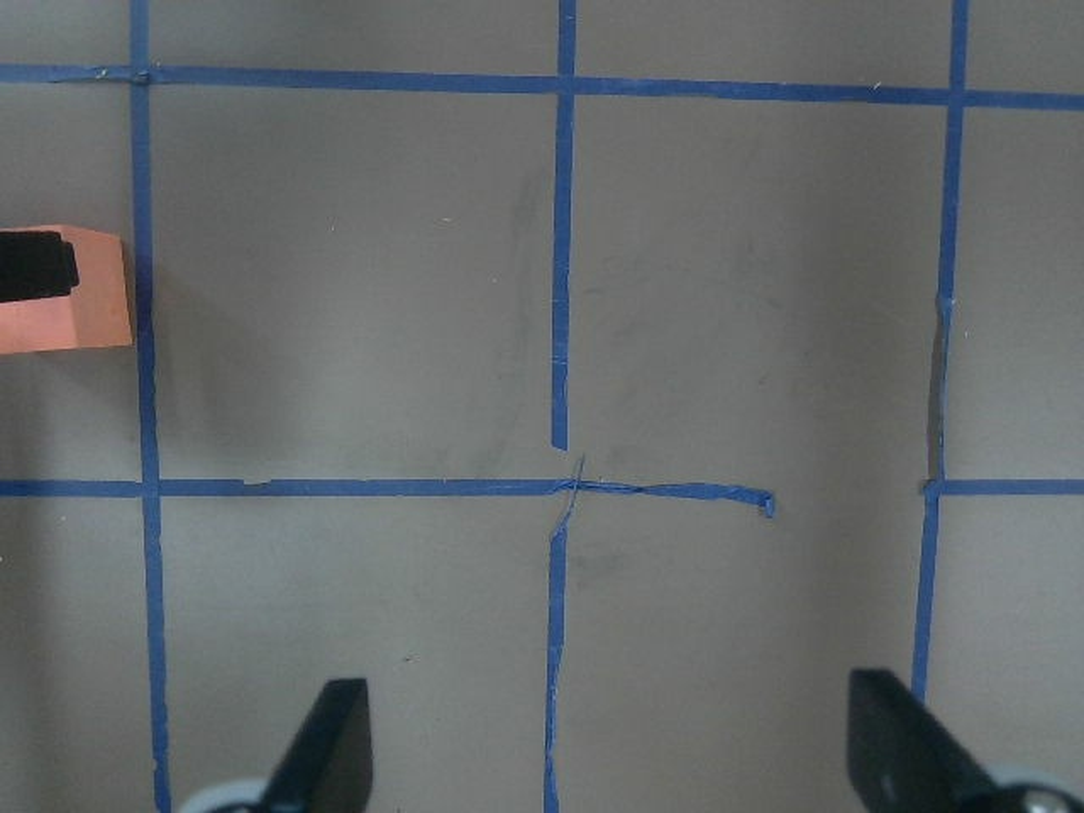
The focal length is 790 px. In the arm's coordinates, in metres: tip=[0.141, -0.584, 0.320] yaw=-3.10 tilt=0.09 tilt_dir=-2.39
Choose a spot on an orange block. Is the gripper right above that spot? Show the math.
Orange block: pixel (92, 317)
Going straight down, the gripper lands at: (535, 480)
Error right in the picture ≈ -0.233 m
Error up in the picture ≈ 0.102 m
Picture right, in the arm's axes = (cos(yaw), sin(yaw)) = (cos(-3.10), sin(-3.10)) = (-0.999, -0.042)
Picture up, in the arm's axes = (-sin(yaw), cos(yaw)) = (0.042, -0.999)
Move = error right × picture right + error up × picture up = -0.233 × (-0.999, -0.042) + 0.102 × (0.042, -0.999) = (0.237, -0.092) m
New position = tip + move = (0.141, -0.584) + (0.237, -0.092) = (0.378, -0.676) m
Length of the move = √(0.237² + (-0.092)²) = 0.254 m
Lined up (within 0.02 m)? 0.254 ≥ 0.02, so no
